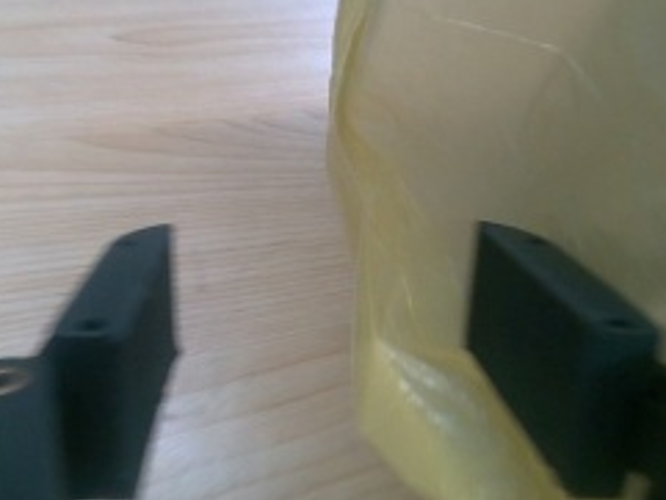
- closer one? pixel <280, 363> / pixel <156, 81>
= pixel <280, 363>
- Depth to pixel <252, 180>, please. (in cm)
= 22.7
- I need to know if pixel <222, 310> is closer than 10 cm to the camera.
= no
- Estimate, in the real 3D scene, the distance from pixel <222, 310> to pixel <280, 363>. (in cm)
= 2.6
- Is pixel <440, 357> further back in the scene than pixel <609, 493>?
= yes
- How far into the scene is pixel <227, 479>, counting from the camera (cm)?
= 17.0
